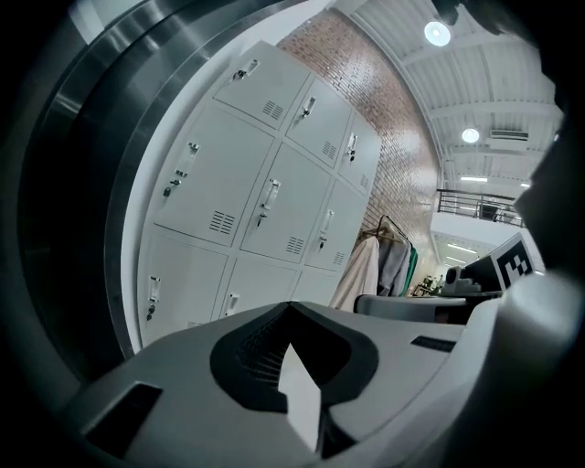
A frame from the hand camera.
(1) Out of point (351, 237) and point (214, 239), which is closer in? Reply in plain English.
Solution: Point (214, 239) is nearer the lens.
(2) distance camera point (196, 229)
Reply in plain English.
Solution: Close to 14.9 inches.
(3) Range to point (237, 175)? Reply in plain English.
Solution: Somewhere near 16.0 inches.
